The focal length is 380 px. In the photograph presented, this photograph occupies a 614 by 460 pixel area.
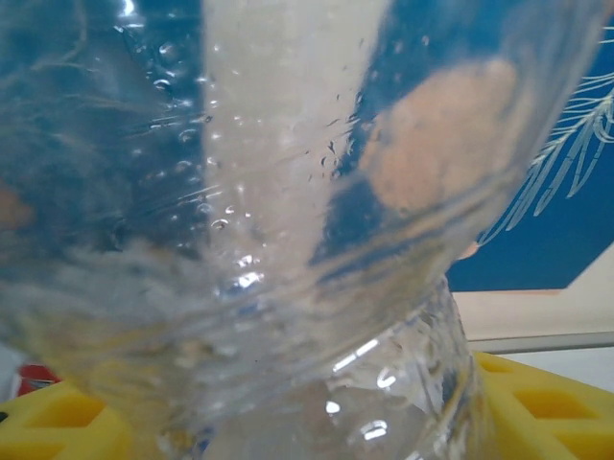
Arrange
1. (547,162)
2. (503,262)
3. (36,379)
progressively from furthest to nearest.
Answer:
1. (503,262)
2. (547,162)
3. (36,379)

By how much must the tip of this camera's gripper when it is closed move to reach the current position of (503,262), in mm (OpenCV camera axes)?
(260, 9, 408)

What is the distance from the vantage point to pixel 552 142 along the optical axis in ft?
1.219

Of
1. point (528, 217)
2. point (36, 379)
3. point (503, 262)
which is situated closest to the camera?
point (36, 379)

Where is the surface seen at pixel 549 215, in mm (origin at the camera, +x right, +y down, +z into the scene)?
(290, -17, 448)

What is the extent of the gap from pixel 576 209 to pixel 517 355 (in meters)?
0.299

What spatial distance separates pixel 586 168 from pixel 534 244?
0.392 feet

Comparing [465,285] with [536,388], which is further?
[465,285]

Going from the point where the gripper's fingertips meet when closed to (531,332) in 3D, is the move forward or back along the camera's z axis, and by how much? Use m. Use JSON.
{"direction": "forward", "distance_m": 0.570}

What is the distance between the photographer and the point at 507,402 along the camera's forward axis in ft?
0.222

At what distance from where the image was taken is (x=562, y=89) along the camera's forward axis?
1.111ft

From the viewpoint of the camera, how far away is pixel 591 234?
1.606ft

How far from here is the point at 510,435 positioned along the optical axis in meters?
0.067

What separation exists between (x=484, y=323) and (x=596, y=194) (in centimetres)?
26.8

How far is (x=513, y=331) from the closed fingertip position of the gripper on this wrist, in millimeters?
674

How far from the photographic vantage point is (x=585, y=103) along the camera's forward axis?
345 millimetres

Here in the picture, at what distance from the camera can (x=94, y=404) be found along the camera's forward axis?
0.069 meters

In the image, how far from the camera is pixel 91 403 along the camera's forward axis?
70 millimetres

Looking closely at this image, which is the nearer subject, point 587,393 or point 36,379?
point 587,393

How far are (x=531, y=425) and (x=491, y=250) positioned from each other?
1.522 feet

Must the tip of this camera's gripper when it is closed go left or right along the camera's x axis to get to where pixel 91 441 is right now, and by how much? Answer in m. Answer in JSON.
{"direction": "left", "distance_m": 0.036}

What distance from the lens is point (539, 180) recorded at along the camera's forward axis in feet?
1.332

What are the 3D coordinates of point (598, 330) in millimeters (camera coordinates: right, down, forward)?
(547, 190, 702)

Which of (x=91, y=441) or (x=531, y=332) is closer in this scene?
(x=91, y=441)

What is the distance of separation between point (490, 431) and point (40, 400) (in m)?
0.087

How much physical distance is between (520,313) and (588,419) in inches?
24.89

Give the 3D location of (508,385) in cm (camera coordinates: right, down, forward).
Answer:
(3.8, 3.0, 7.1)
